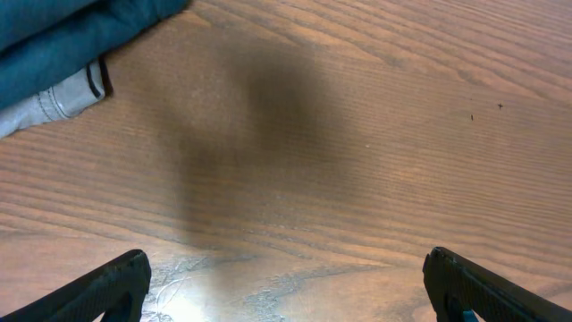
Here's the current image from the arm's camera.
Q1. Along the viewing direction, how far away is the point at [53, 165] in metres? Number only.
A1. 0.201

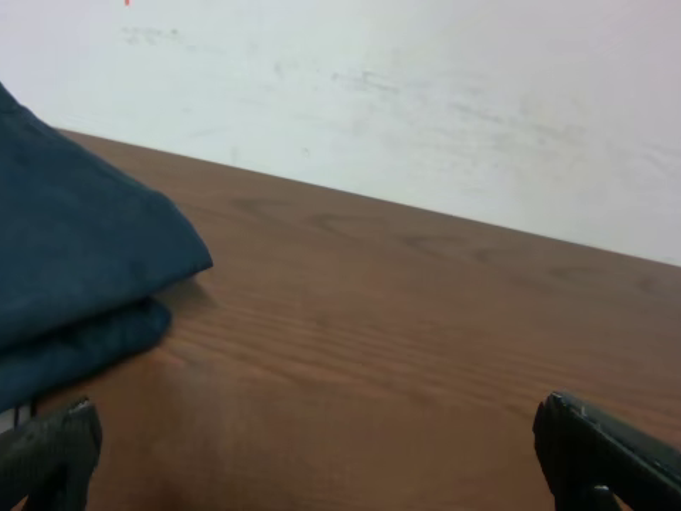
Q2. Along the viewing direction, how far away is the point at [291, 127] in metres? Number only.
A2. 0.578

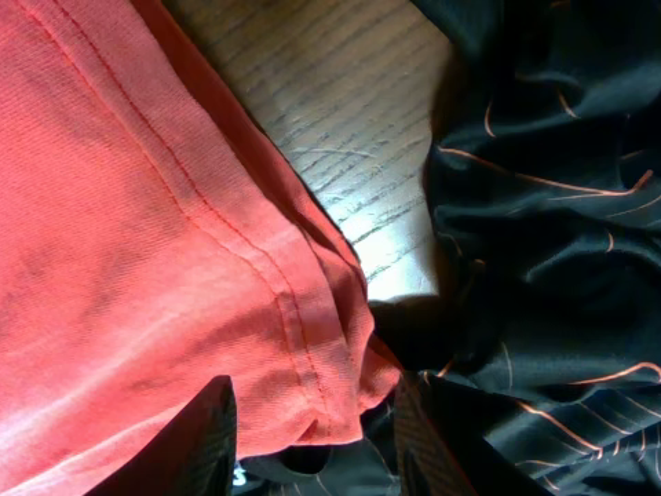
Q3. Along the viewing direction, how far away is the point at [123, 277] in metres? Number only.
A3. 0.135

